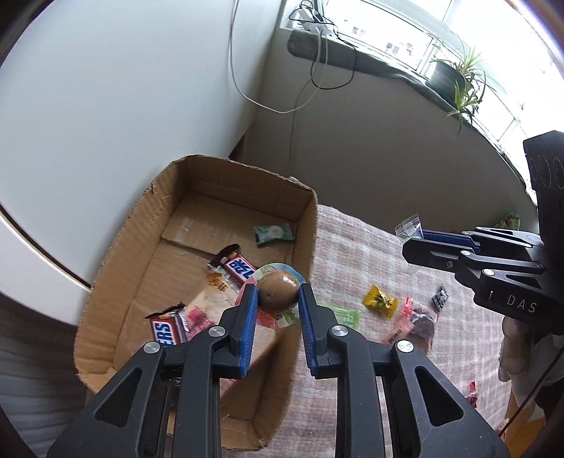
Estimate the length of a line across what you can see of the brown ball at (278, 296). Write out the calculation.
Real size ≈ 2.6 cm
Edge pixels: (277, 270), (280, 313)
Size in pixels = √((280 - 277)² + (313 - 270)²) = 43 px
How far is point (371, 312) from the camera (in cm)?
24.1
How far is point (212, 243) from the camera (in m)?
0.236
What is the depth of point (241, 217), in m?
0.265
